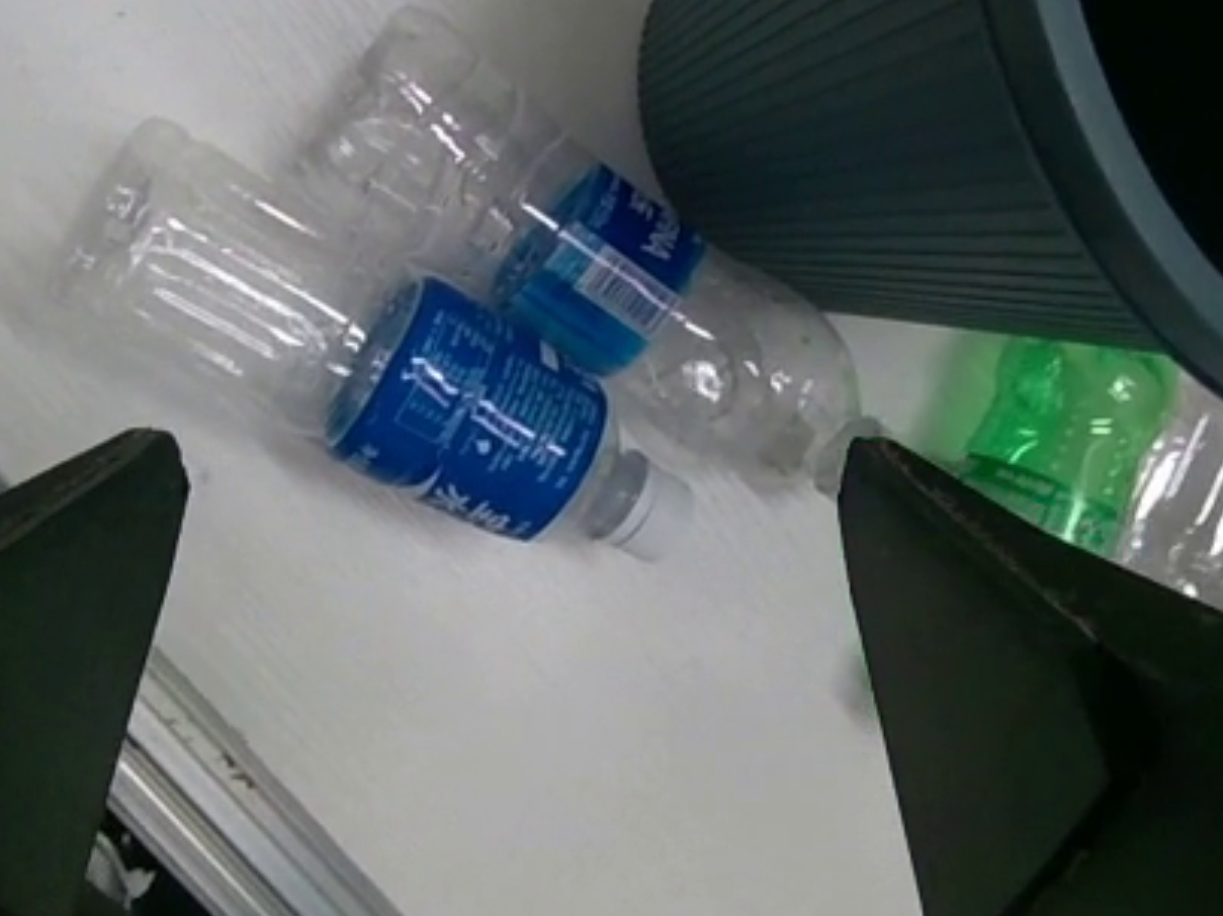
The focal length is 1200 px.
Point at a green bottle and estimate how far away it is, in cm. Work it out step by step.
Location: (1060, 444)
Opposite edges: (993, 399), (1142, 460)
Size in pixels = sqrt((1142 - 993)^2 + (460 - 399)^2) = 161 px
Real size ≈ 5.7 cm
Depth = focal length * real size / size in pixels = 1200 * 5.7 / 161 = 42.5 cm
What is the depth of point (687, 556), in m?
0.431
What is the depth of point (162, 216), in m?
0.369
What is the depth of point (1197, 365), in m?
0.203
